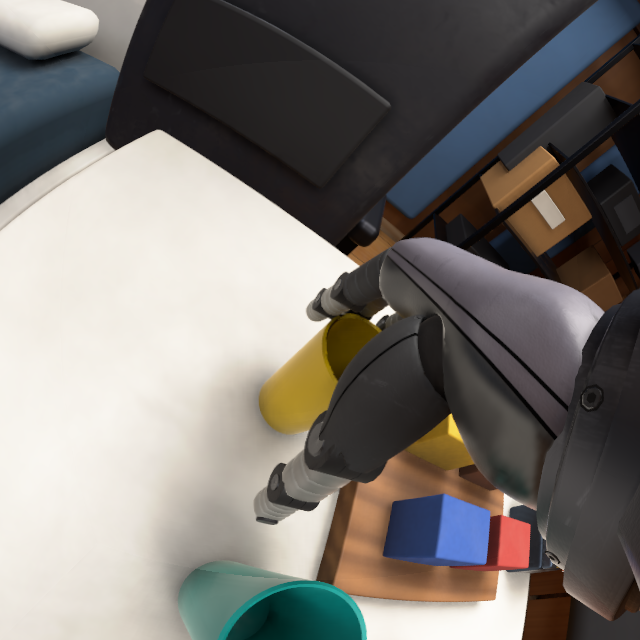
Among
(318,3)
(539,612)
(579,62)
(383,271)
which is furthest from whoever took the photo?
(539,612)

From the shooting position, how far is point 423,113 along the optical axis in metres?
0.32

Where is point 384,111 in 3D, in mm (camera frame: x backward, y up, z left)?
(-322, 238, -74)

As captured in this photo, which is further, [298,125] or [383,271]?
[298,125]

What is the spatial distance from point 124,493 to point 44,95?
0.75m

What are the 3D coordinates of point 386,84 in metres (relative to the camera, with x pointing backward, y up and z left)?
(-0.310, 0.273, -0.077)

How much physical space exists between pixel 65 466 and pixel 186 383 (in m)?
0.10

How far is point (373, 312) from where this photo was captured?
194 mm

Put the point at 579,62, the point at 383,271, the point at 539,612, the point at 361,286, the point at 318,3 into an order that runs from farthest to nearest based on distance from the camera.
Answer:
the point at 539,612 → the point at 579,62 → the point at 318,3 → the point at 361,286 → the point at 383,271

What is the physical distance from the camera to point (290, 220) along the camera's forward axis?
35.0cm

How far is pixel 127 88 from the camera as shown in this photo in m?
0.36

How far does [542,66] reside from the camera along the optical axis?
1.04 metres

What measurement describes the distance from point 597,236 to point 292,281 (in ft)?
8.14

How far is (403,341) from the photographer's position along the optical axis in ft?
0.25

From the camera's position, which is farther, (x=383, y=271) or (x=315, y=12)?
(x=315, y=12)

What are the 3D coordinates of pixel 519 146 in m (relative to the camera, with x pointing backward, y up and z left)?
(-1.141, 0.770, -0.885)

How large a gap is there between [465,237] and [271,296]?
1.36 m

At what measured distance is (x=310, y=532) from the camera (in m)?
0.20

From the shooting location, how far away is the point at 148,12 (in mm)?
269

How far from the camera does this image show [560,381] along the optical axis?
0.04 meters

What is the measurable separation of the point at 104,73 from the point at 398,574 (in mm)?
1019

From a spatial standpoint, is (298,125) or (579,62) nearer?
(298,125)

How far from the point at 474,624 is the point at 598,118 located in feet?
5.50
